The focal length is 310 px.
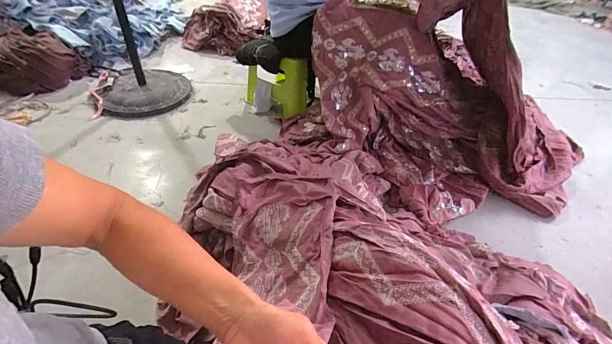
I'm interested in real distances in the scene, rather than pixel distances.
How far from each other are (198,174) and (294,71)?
57.8cm

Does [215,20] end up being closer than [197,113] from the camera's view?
No

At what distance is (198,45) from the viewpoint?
1.784m

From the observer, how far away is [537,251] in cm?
92.5

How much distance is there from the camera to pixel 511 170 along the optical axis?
41.28 inches

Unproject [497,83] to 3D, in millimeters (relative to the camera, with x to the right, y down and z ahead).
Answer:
(656, -303, 1074)

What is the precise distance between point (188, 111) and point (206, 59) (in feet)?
1.661

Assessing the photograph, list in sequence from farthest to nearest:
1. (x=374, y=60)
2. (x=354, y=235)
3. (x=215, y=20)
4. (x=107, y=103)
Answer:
(x=215, y=20), (x=107, y=103), (x=374, y=60), (x=354, y=235)

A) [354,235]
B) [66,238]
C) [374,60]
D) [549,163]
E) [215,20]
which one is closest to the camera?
[66,238]

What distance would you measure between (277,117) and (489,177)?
2.720 ft

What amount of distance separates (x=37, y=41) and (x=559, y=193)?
7.036 ft

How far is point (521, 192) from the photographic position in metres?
1.040

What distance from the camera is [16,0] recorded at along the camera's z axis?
4.910ft

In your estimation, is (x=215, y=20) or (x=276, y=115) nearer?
(x=276, y=115)

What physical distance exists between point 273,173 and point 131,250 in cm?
41.8

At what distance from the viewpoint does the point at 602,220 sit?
40.51 inches

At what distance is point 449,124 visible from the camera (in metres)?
1.095

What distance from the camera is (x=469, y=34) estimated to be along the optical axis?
101.2 centimetres

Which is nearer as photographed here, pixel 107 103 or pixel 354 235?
pixel 354 235

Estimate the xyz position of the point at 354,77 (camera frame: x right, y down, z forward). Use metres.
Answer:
(0.164, -0.317, 1.052)

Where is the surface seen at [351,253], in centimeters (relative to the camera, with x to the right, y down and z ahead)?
(7.3, 13.1, 49.9)

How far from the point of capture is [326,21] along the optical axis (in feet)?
3.322

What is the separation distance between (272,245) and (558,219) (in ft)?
3.203
